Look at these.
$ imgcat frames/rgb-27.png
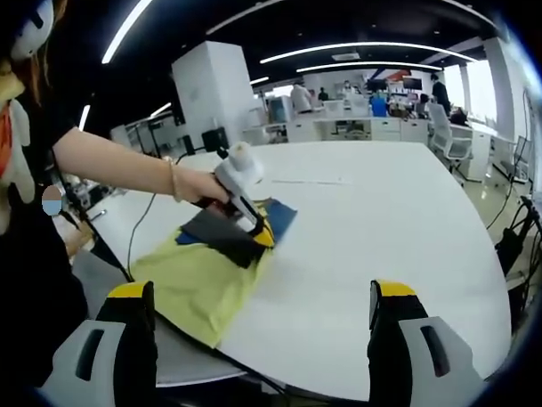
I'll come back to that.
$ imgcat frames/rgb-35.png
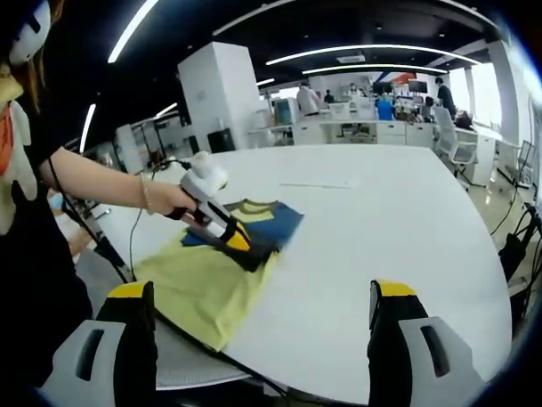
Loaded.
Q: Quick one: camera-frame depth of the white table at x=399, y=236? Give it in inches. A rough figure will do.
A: 14in.
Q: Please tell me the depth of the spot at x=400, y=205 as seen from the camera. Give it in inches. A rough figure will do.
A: 17in.
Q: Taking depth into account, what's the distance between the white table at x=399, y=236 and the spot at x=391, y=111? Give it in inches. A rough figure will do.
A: 91in.
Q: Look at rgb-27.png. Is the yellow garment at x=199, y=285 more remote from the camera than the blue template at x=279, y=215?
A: No.
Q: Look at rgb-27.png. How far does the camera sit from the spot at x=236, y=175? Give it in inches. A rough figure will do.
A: 12in.
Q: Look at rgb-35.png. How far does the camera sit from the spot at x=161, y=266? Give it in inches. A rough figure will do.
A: 16in.
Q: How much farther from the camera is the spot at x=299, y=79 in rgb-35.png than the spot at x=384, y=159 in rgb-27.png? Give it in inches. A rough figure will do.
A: 191in.
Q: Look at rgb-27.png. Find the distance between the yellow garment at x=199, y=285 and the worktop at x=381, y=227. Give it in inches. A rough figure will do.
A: 16in.
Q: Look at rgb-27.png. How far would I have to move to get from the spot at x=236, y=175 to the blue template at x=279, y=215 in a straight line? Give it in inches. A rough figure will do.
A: 9in.
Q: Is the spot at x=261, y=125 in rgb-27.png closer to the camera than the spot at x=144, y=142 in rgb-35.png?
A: Yes.
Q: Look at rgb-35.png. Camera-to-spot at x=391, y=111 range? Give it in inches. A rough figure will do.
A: 72in.
